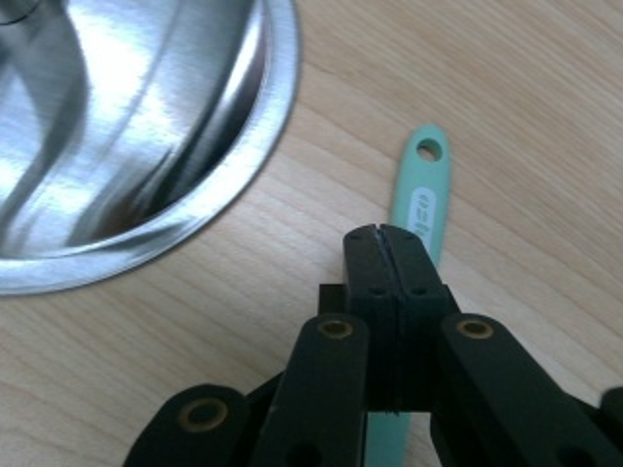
The steel base dish at column 232, row 176 is how far from the camera? Tell me briefly. (Use None if it's out of view.)
Answer:
Around 12.0cm.
Based on this photo, what's the distance between the spot at pixel column 598, row 191 and the spot at pixel column 491, row 222? Tell me briefly.
Answer:
Looks like 3.7cm.
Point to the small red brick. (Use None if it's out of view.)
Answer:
None
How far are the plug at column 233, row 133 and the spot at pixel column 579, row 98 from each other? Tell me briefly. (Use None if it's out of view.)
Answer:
None
Find a mint-green handle and give the pixel. (Use None if it's out of view.)
Answer:
column 421, row 195
